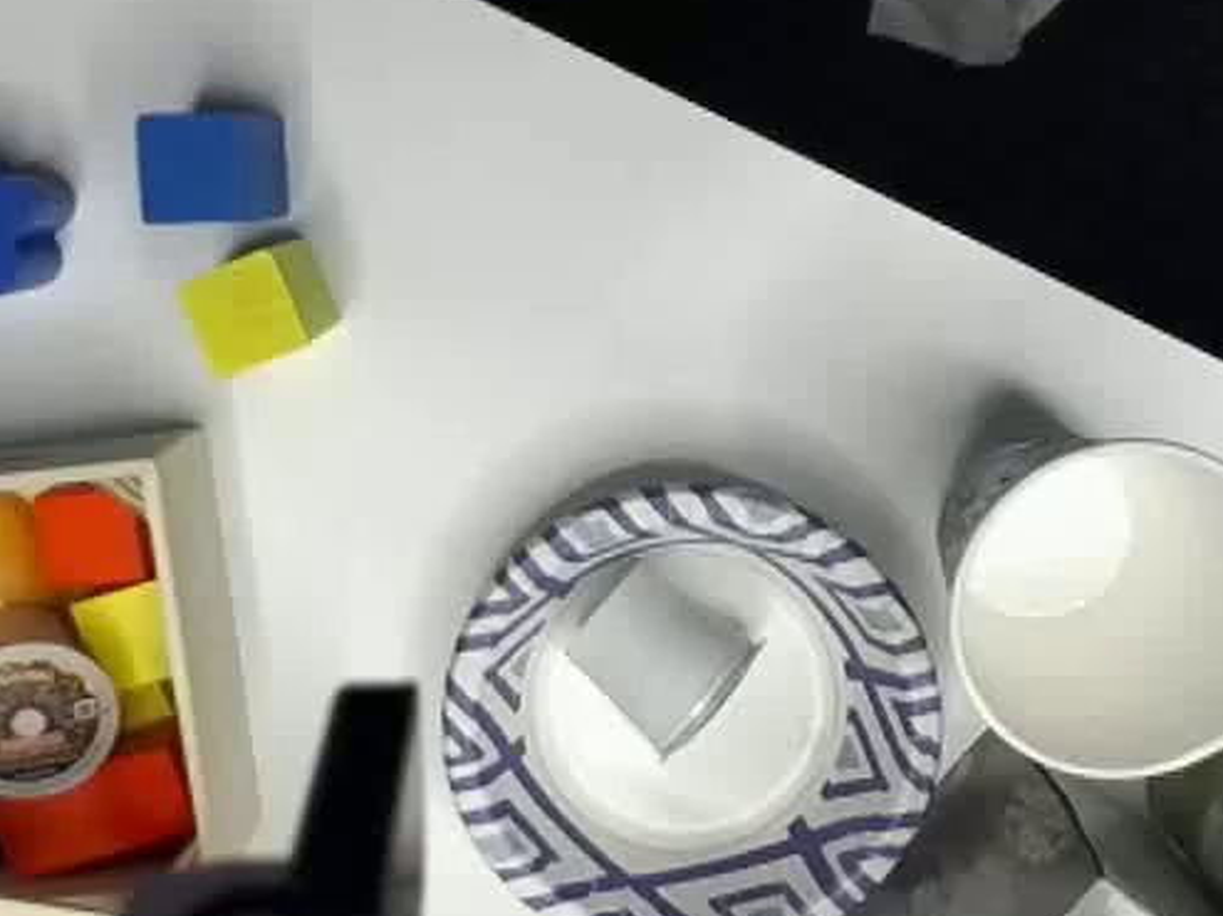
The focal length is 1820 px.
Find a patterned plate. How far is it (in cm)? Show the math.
Pixel: (719, 904)
Edges: (488, 589), (892, 858)
Size in the image = sqrt((892 - 488)^2 + (858 - 589)^2) = 485 px
Real size ≈ 14.8 cm
Depth = focal length * real size / size in the image = 1820 * 14.8 / 485 = 55.5 cm
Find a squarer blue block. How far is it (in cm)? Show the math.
Pixel: (214, 149)
Edges: (139, 165), (285, 165)
Size in the image = 285 - 139 = 146 px
Real size ≈ 4.1 cm
Depth = focal length * real size / size in the image = 1820 * 4.1 / 146 = 51.1 cm
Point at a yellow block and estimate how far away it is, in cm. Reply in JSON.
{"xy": [258, 305], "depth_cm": 50.4}
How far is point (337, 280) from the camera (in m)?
0.561
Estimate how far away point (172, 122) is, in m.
0.493
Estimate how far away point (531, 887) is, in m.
0.564
